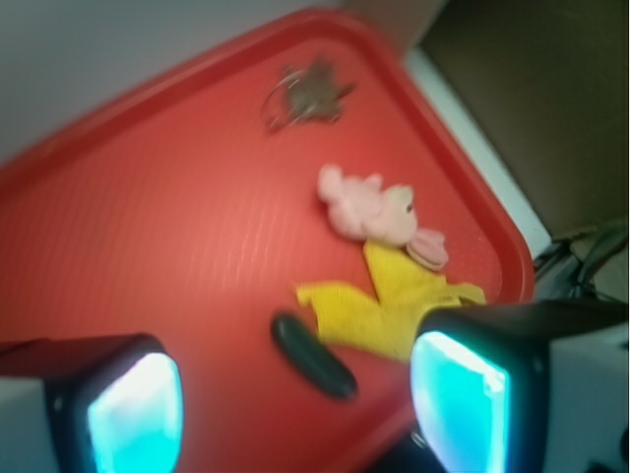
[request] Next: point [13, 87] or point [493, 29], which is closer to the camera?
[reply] Point [13, 87].
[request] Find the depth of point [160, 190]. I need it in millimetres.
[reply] About 235 millimetres.
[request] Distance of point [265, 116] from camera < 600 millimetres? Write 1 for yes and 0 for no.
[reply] 1
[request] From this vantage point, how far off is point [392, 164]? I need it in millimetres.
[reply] About 261 millimetres.
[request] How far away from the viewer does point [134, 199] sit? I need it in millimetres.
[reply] About 232 millimetres.
